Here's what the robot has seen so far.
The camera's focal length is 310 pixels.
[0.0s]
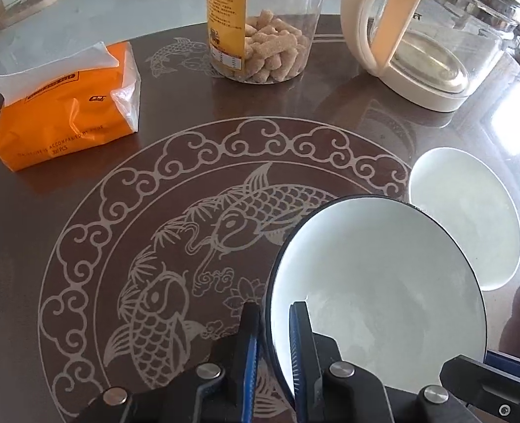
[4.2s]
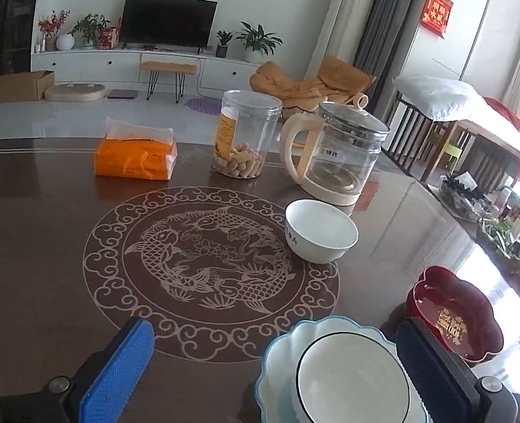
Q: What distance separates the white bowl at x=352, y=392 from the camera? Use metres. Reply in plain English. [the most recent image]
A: 0.229 m from the camera.
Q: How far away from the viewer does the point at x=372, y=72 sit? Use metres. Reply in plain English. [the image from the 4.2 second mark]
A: Somewhere near 2.381 m.
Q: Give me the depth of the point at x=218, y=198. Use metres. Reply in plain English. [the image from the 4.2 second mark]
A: It's roughly 0.528 m from the lens.
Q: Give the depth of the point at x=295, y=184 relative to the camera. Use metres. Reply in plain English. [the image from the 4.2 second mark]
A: The depth is 0.640 m.
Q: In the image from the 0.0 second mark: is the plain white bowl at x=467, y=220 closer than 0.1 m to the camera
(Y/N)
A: N.
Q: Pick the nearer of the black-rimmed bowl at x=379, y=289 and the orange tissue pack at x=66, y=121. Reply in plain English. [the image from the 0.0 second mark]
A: I'd say the black-rimmed bowl.
